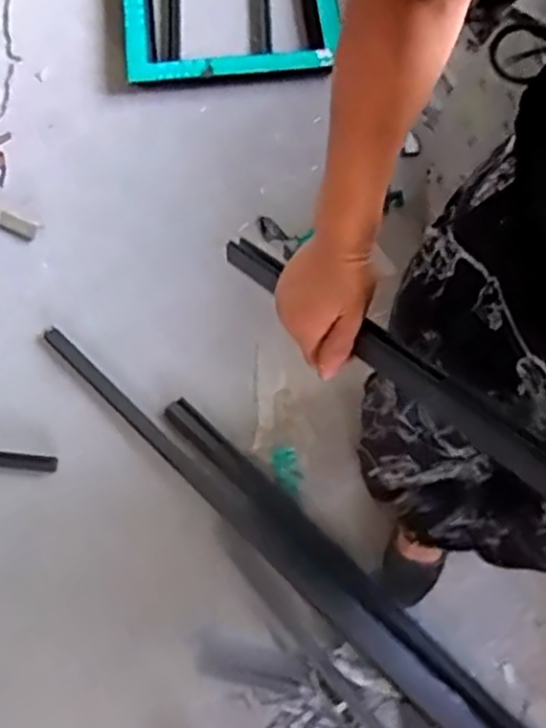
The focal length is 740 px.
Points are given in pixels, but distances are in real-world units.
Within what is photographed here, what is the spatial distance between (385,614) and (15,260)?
3.233ft

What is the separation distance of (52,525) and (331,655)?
549 mm

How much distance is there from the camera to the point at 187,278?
1557 millimetres

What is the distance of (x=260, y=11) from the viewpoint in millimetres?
1697

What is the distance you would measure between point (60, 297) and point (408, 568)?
851mm

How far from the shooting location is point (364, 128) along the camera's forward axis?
20.73 inches

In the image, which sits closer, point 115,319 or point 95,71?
point 115,319

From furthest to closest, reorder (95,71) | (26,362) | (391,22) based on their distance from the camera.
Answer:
(95,71), (26,362), (391,22)

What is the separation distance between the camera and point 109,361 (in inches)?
58.99

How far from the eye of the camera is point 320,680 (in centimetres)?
129.3

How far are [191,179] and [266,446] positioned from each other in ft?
2.001

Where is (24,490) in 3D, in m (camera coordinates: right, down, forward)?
(-0.473, 0.238, 1.397)

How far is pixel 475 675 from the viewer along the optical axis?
4.251 feet

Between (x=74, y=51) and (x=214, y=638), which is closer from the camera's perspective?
(x=214, y=638)

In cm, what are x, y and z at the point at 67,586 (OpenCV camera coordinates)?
(-36.9, 39.5, 133.4)

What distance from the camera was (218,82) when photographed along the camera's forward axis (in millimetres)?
1617

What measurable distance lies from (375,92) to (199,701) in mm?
1099

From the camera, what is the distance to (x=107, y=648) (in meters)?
1.307

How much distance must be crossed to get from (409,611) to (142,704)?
48.0 cm

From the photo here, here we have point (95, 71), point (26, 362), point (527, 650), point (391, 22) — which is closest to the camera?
point (391, 22)

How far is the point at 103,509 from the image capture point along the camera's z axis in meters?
1.390

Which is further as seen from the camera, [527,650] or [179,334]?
[179,334]

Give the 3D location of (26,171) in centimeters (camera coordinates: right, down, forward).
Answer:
(-51.3, -40.0, 148.1)
